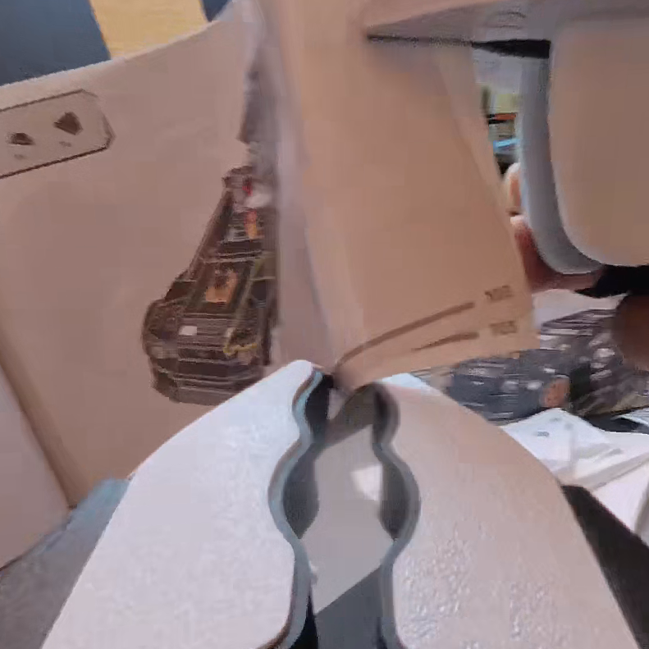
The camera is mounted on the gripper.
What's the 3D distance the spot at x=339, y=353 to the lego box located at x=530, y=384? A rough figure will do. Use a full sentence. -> In the real scene, the spot at x=339, y=353 and the lego box located at x=530, y=384 are separated by 43 cm, point to point.
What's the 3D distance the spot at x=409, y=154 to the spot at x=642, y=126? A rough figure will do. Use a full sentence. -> In the real scene, the spot at x=409, y=154 and the spot at x=642, y=126 are separated by 4 cm, point to point.
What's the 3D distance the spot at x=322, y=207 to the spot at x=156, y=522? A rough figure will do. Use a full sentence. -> In the real scene, the spot at x=322, y=207 and the spot at x=156, y=522 are separated by 7 cm, point to point.
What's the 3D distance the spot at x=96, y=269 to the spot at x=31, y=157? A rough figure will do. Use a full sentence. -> In the real scene, the spot at x=96, y=269 and the spot at x=31, y=157 are separated by 3 cm, point to point.
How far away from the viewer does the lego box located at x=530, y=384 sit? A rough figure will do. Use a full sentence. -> The lego box located at x=530, y=384 has a depth from the camera of 53 cm.
